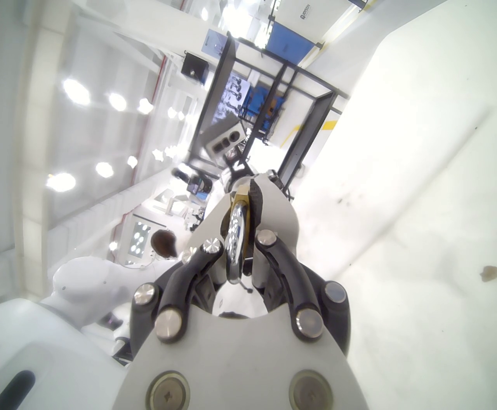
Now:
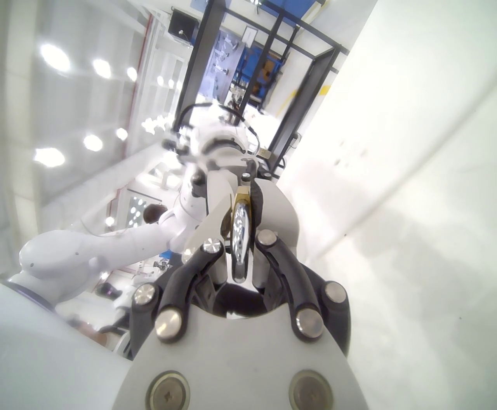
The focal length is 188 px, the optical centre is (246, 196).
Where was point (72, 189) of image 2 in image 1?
[79, 214]
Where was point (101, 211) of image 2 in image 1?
[106, 236]
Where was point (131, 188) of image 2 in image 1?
[136, 213]
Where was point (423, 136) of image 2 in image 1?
[410, 182]
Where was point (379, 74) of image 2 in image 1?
[373, 126]
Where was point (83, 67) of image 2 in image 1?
[100, 100]
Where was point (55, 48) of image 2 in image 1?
[76, 83]
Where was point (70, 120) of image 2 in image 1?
[85, 148]
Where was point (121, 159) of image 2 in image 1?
[129, 185]
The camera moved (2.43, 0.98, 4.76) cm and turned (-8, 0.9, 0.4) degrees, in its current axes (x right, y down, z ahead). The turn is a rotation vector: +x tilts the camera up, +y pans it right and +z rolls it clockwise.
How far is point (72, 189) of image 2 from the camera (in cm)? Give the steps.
Match in image 1: (79, 214)
Lens distortion: too large to triangulate
Depth ≈ 381.0 cm
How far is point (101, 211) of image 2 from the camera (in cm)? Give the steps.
Match in image 1: (106, 236)
Lens distortion: too large to triangulate
Depth ≈ 467.9 cm
